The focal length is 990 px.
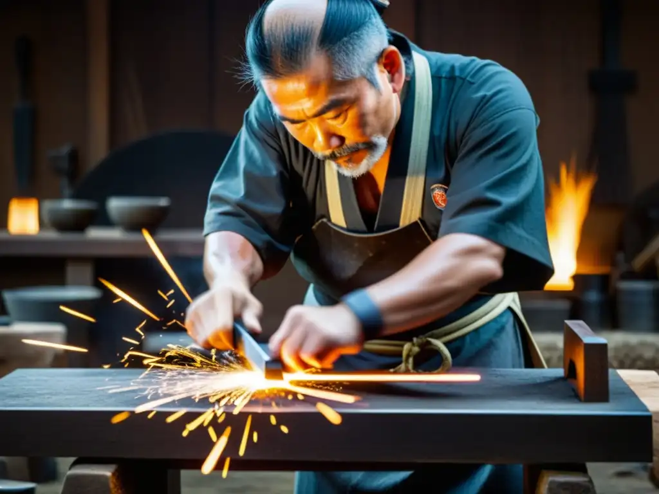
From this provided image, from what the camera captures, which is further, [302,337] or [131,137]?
[131,137]

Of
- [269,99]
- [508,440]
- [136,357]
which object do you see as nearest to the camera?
[508,440]

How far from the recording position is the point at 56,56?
6125 mm

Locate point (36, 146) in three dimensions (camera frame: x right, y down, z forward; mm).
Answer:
(-1819, -625, 6160)

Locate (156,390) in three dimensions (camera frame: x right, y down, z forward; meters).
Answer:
(-0.39, 0.33, 2.25)

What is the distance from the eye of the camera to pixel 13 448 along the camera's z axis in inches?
81.0

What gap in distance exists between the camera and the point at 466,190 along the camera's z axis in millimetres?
2354

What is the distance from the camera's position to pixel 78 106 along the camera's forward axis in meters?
6.14

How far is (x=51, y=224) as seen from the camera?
521 cm

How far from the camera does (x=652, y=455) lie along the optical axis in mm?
2047

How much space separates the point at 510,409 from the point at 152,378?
2.88 ft

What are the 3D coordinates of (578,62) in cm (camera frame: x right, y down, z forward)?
(148, -110, 591)

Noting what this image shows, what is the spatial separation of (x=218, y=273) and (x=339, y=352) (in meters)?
0.49

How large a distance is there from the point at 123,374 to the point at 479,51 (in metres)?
4.07

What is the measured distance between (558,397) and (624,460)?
21 cm

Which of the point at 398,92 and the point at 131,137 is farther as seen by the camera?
the point at 131,137

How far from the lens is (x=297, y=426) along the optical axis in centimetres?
202

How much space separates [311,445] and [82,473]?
1.56ft

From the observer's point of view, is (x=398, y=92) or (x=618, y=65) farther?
(x=618, y=65)

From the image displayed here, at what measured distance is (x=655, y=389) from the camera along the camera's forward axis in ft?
7.82

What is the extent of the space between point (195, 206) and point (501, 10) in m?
2.17

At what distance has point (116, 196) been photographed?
19.4ft

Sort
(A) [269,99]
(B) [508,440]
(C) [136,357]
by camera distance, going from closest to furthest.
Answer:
1. (B) [508,440]
2. (A) [269,99]
3. (C) [136,357]
